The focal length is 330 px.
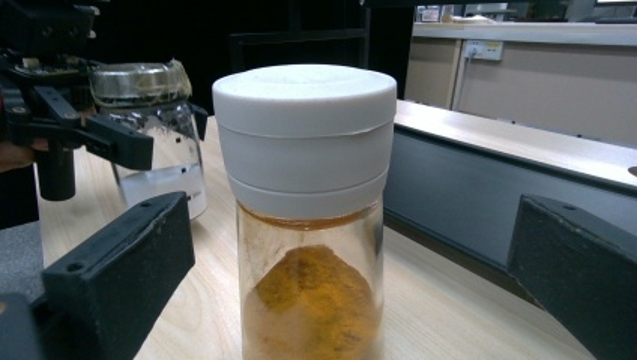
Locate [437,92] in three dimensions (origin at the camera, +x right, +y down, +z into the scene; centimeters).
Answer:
(59.7, -43.8, 162.4)

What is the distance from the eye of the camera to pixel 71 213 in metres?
0.301

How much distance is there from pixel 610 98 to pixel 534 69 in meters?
0.286

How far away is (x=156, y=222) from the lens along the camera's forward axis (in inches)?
2.87

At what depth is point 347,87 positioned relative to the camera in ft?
0.297

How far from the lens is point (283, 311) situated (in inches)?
4.52

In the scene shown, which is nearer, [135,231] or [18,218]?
[135,231]

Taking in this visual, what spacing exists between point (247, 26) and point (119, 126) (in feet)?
3.795

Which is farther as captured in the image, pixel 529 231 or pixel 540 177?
pixel 540 177

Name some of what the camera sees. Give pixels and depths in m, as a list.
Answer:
- spice jar (308, 225): 0.100 m

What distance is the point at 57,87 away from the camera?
10.14 inches

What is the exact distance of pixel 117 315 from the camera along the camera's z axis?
0.060 metres

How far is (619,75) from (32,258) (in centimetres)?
210.6

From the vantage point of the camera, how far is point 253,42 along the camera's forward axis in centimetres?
35.8

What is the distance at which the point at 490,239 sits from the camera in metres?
0.241

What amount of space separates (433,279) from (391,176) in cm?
15.3

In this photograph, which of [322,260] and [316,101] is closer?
[316,101]

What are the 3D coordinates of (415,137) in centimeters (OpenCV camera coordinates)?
(13.1, -5.8, 44.1)
